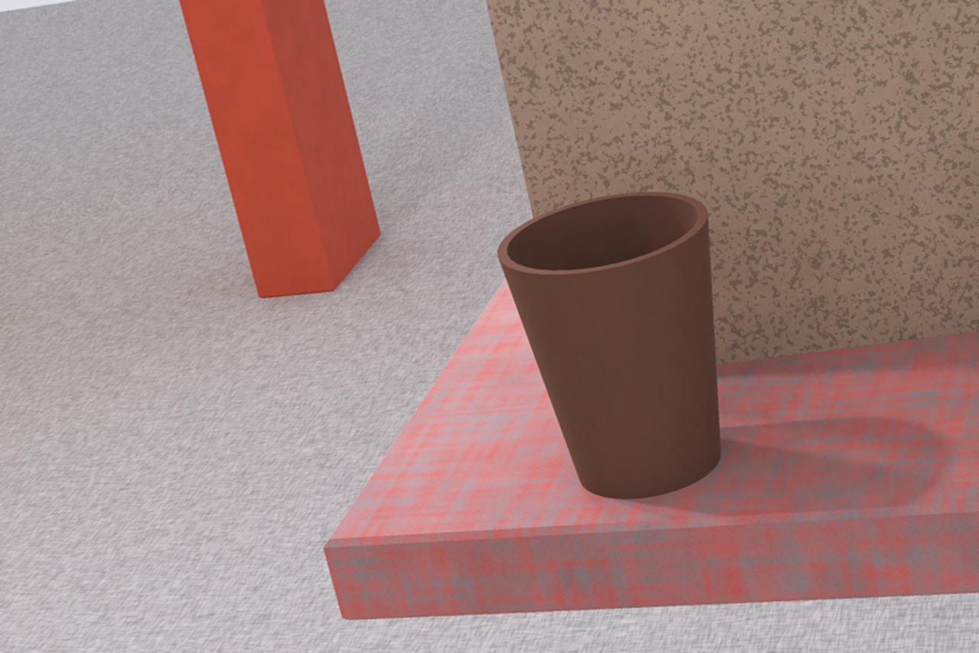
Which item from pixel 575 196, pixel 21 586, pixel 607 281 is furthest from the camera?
pixel 21 586

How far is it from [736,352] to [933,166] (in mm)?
94

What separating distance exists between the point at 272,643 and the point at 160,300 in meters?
1.229

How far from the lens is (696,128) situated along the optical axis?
0.747 meters

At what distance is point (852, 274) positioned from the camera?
0.759 metres

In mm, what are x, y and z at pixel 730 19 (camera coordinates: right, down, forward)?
(78, -99, 730)

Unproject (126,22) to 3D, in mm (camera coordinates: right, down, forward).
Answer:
(-897, -751, 5591)

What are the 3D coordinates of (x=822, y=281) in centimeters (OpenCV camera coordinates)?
(11.2, -1.5, 76.1)

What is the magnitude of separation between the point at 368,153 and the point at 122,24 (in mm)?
1680

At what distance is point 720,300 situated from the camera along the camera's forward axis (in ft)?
2.526

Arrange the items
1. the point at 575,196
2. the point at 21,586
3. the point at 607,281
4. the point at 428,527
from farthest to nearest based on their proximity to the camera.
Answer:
the point at 21,586 → the point at 575,196 → the point at 428,527 → the point at 607,281

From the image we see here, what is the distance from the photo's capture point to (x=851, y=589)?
0.672 metres

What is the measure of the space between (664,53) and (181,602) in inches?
76.96

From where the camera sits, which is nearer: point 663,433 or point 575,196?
point 663,433

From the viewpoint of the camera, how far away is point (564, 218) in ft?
2.350

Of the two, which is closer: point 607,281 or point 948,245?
point 607,281

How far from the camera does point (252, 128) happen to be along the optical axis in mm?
3387

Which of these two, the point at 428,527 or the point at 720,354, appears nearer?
the point at 428,527

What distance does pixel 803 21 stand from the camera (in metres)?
0.727

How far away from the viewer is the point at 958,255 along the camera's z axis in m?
0.750

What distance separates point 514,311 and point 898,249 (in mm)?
171

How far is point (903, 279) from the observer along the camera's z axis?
757mm

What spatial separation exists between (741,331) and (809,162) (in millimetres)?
65
